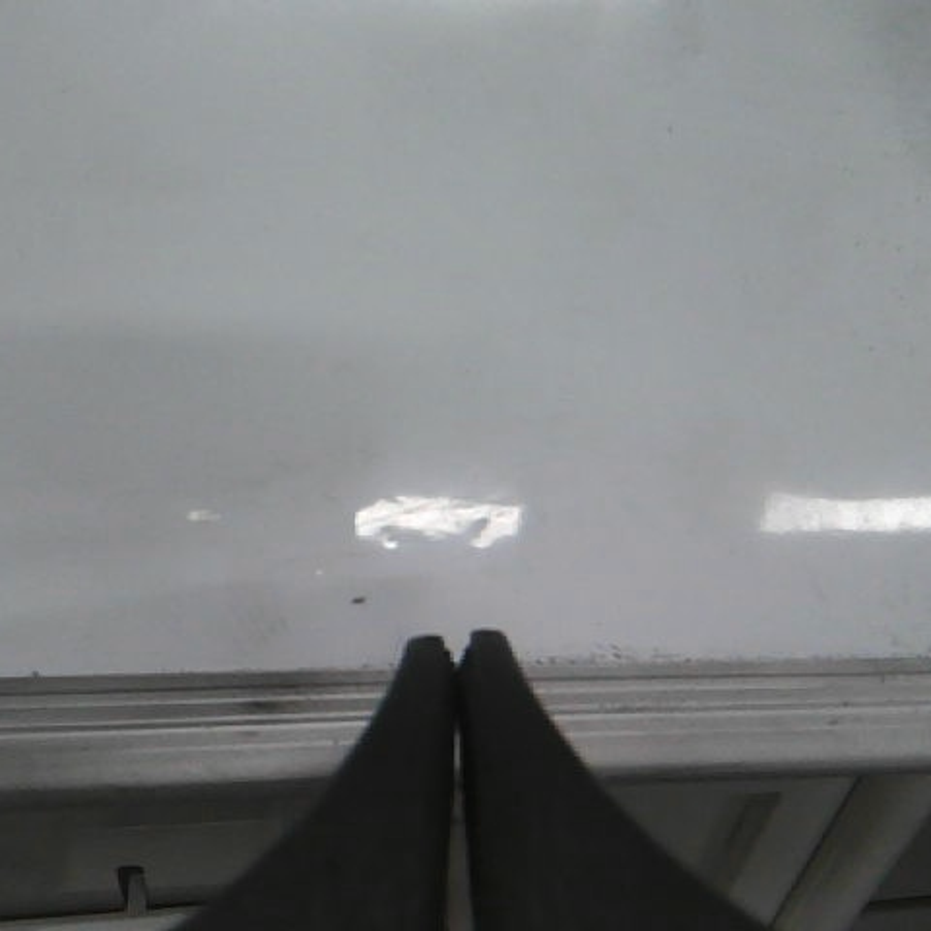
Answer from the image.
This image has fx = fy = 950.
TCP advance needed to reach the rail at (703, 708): 0.044 metres
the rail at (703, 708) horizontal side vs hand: Right
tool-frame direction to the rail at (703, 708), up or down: Down
